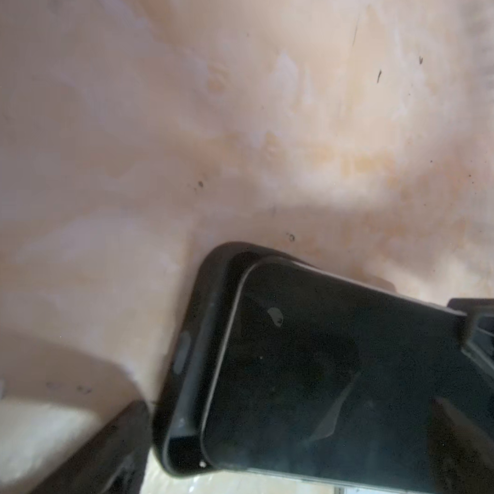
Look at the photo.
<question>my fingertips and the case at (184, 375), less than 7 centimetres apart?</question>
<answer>yes</answer>
